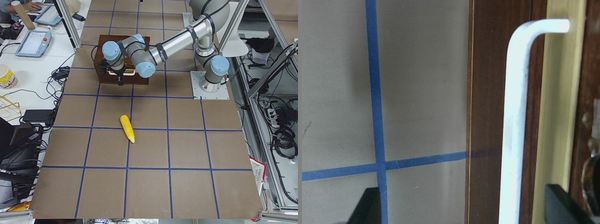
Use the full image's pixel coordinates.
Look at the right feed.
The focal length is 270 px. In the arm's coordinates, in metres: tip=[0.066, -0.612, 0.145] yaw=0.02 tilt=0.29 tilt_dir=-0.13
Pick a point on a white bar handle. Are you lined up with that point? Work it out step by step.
White bar handle: at (514, 128)
Spot straight below the gripper: (413, 127)
Offset right in the image ≈ 0.033 m
Offset up in the image ≈ 0.036 m
Image right, in the arm's axes = (cos(yaw), sin(yaw)) = (cos(0.02), sin(0.02)) = (1.000, 0.020)
Image up, in the arm's axes = (-sin(yaw), cos(yaw)) = (-0.020, 1.000)
Move = offset right × image right + offset up × image up = 0.033 × (1.000, 0.020) + 0.036 × (-0.020, 1.000) = (0.032, 0.037) m
New position = tip + move = (0.066, -0.612) + (0.032, 0.037) = (0.098, -0.575) m
Length of the move = √(0.032² + 0.037²) = 0.049 m
Lined up (within 0.02 m)? 0.049 ≥ 0.02, so no
